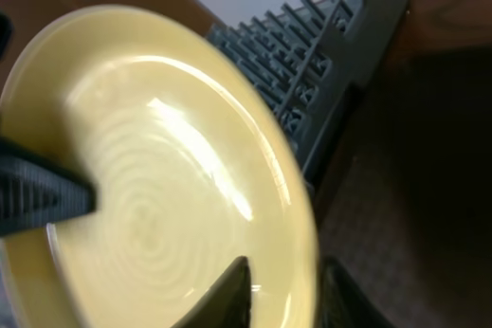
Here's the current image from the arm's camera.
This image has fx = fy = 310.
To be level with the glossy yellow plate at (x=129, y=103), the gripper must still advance six centimetres.
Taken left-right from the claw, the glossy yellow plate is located seven centimetres left.
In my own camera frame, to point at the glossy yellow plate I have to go up.
